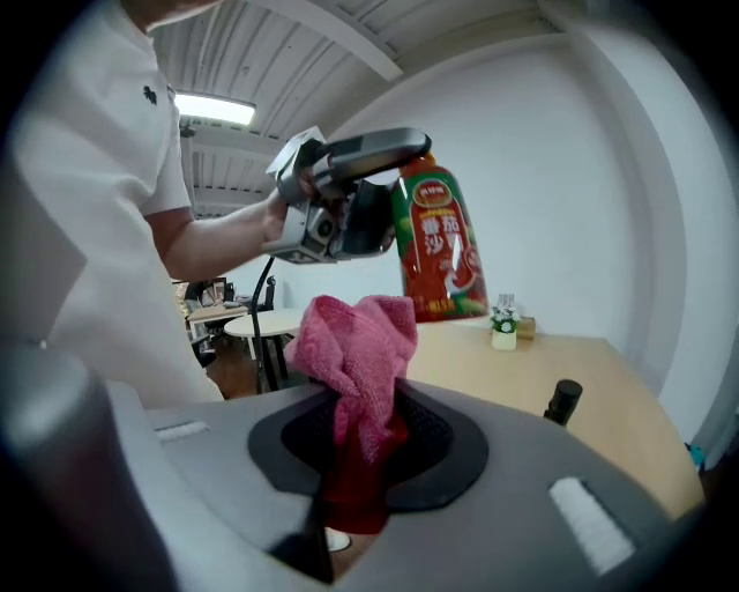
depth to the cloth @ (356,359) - 8.6 centimeters.
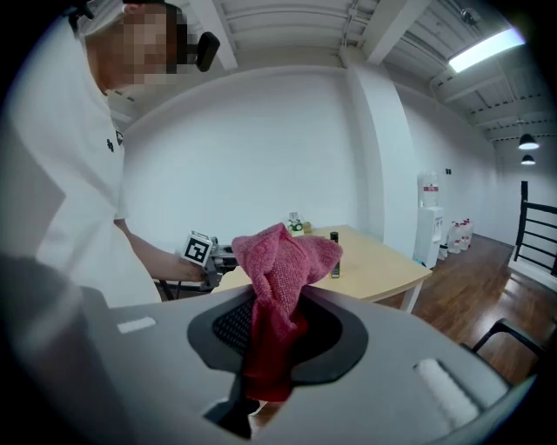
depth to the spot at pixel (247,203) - 128.4 centimeters.
